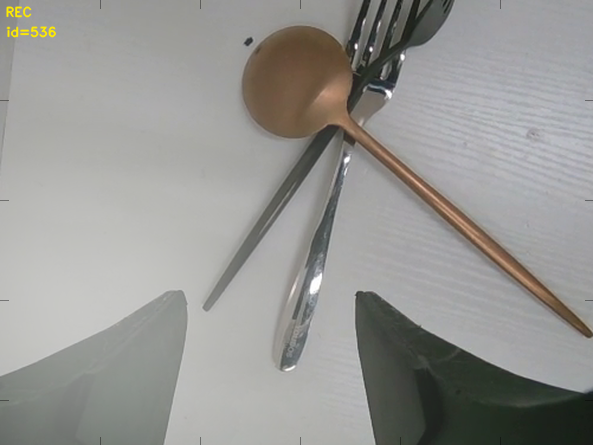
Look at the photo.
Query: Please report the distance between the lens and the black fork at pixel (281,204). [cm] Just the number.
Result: 22.1
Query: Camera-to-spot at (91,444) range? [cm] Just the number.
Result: 7.6
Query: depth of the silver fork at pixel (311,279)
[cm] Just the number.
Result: 22.8
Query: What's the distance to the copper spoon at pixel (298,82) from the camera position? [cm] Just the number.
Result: 20.5
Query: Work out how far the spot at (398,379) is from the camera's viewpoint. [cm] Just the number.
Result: 9.0
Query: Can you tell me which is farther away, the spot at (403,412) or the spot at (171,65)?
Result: spot at (171,65)
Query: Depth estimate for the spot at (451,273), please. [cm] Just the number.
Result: 22.6
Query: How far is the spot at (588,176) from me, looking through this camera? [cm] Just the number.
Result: 21.6
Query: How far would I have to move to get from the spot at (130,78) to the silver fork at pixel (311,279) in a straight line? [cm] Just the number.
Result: 12.9
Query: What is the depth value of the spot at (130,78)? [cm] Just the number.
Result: 22.0
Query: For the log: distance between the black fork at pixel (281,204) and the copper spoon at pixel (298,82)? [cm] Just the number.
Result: 5.5
